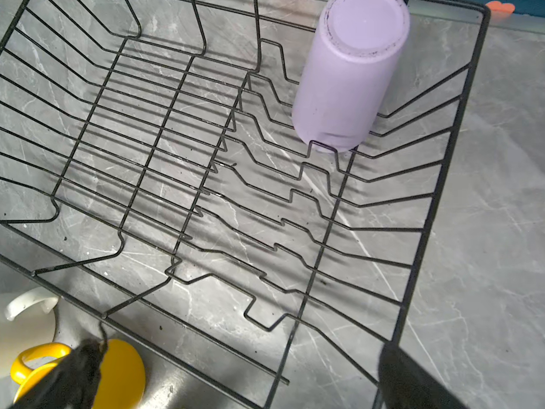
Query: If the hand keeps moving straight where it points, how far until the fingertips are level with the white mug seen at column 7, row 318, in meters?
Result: That'd be 0.155 meters.
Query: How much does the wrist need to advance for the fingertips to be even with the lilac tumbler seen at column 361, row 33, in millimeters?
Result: Still 164 millimeters.
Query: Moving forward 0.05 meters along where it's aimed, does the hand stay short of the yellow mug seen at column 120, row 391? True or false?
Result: True
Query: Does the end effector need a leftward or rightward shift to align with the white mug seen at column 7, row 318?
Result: Pretty sure it's left.
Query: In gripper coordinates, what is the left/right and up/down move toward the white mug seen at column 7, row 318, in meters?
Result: It's 0.233 meters to the left and 0.159 meters down.
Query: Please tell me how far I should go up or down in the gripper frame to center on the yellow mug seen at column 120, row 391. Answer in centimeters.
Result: Move the gripper 20.4 centimeters down.
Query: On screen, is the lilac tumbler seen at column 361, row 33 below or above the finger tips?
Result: In the picture, the lilac tumbler seen at column 361, row 33 is above the finger tips.
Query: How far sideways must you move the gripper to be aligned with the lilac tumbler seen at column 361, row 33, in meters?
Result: 0.090 meters to the right or so.
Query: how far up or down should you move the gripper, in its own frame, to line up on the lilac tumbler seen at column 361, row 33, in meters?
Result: It's 0.087 meters up in the gripper's frame.
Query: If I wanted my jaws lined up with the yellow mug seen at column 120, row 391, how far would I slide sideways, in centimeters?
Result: My estimate is 10.9 centimeters to the left.
